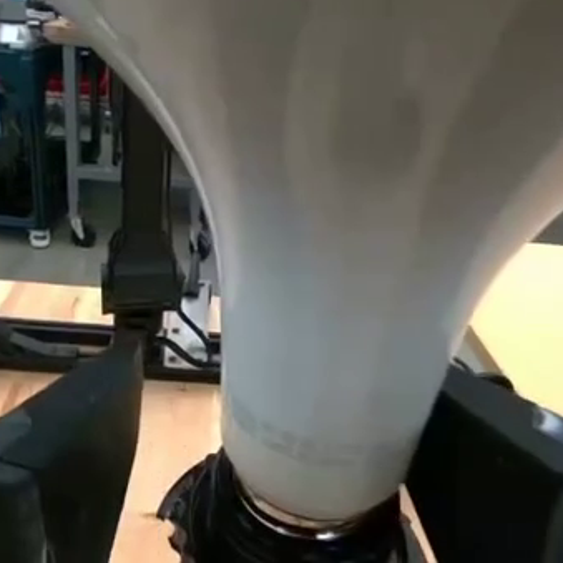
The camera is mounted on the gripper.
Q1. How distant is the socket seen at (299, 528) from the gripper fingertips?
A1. 1.3 inches.

